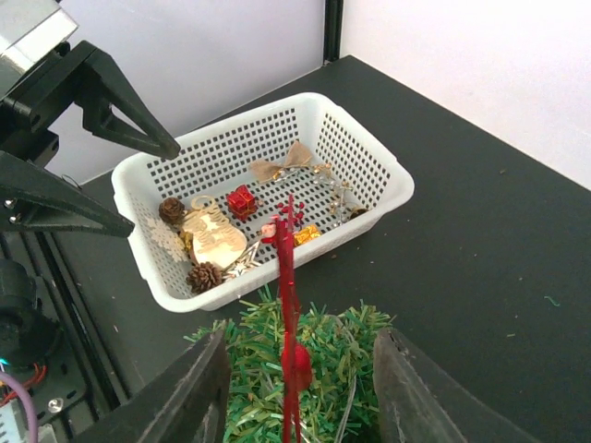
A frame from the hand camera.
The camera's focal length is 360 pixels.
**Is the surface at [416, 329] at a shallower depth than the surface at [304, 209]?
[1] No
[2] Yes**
2

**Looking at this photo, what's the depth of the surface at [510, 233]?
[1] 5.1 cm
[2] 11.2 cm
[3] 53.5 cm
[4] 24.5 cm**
3

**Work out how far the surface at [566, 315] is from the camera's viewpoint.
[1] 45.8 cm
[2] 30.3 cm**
1

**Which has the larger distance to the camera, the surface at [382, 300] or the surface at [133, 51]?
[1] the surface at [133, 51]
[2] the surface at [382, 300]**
1

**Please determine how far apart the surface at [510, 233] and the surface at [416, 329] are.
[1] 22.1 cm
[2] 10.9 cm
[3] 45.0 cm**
1

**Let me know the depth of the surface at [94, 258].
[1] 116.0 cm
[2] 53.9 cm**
2

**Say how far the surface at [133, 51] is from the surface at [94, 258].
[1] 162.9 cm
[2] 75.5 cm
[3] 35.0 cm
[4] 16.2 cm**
3

